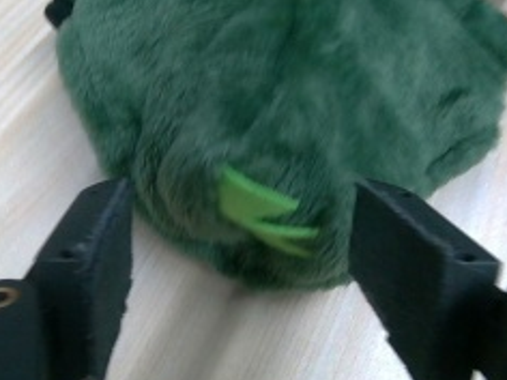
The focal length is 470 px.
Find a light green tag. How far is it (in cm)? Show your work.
Location: (263, 211)
Opposite edges: (218, 191), (312, 238)
Apparent size = √((312 − 218)² + (238 − 191)²) = 105 px
Actual size ≈ 2.5 cm
Depth = focal length × actual size ÷ apparent size = 470 × 2.5 ÷ 105 = 11.2 cm
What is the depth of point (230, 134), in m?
0.11
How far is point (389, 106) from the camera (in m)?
0.13
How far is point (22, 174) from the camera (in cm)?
18.3
